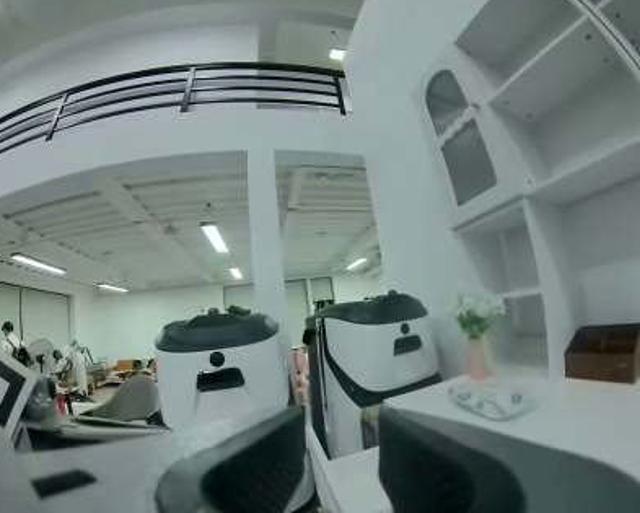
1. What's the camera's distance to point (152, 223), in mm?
2932 mm.
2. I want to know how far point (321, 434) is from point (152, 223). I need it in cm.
317.3 cm.
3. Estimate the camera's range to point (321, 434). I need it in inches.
44.0 in.
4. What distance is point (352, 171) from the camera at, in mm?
2760 mm.
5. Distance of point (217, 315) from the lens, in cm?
84.9 cm.
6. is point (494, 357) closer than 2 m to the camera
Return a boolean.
True
